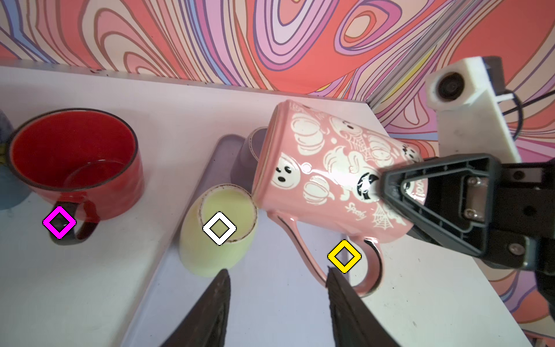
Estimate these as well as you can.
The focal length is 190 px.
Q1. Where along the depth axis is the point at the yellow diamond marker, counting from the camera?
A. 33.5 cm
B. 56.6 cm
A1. A

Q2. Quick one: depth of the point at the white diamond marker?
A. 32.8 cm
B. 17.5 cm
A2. B

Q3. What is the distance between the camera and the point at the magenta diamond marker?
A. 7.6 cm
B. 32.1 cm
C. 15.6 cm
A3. C

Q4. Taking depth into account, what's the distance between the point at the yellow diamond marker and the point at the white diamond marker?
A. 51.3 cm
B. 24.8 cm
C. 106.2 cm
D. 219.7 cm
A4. B

